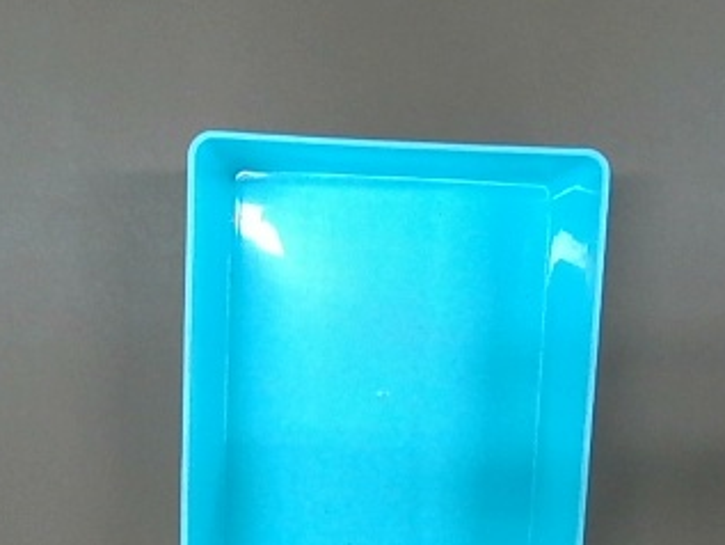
- Looking at this photo, what's the depth of the spot at 421,509?
- 61.7 centimetres
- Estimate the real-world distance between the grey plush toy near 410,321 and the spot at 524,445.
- not visible
- Work out how far the whole blue container near 396,413 is from the spot at 531,427.
- 9.7 centimetres
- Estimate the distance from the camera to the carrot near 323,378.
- can't see any carrot
